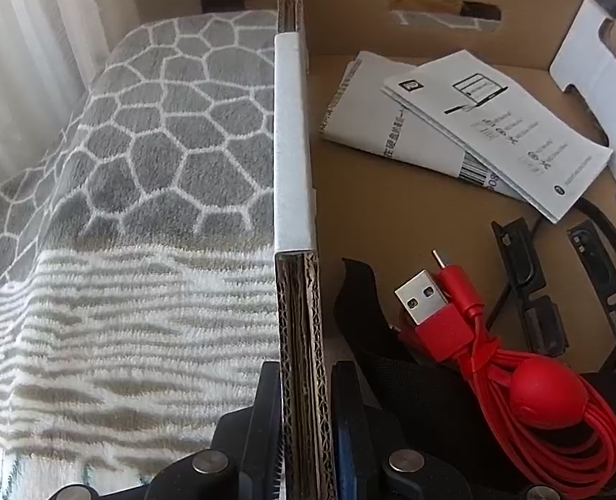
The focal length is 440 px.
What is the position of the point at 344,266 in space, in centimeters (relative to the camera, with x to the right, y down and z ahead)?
(1.3, 0.6, 16.3)

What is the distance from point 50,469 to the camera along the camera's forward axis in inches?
4.90

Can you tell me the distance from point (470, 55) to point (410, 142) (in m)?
0.094

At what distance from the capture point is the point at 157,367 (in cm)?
14.7

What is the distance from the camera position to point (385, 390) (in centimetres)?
11.6

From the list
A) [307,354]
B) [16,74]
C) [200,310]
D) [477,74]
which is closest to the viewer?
[307,354]

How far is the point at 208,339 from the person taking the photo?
0.500 ft

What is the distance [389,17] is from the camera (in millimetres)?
218

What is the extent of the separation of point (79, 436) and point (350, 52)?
0.758 ft

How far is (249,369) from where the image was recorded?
147 mm

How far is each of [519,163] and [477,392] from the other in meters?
0.111

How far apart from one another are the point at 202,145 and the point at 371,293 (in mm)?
111

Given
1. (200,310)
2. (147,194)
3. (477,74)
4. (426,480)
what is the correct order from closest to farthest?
(426,480) < (200,310) < (147,194) < (477,74)

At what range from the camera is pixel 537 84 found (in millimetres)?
230

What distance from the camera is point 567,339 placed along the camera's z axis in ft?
0.486

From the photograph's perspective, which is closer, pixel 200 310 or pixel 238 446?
pixel 238 446

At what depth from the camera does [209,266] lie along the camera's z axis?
0.168 meters

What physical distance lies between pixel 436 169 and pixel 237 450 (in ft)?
0.474

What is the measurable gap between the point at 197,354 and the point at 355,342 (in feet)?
0.188

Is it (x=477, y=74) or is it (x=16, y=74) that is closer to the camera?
(x=477, y=74)

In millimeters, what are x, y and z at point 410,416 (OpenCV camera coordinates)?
(28, 45, 113)

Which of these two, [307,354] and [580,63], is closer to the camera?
[307,354]

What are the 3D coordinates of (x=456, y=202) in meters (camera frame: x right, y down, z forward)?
(0.063, -0.021, 0.181)
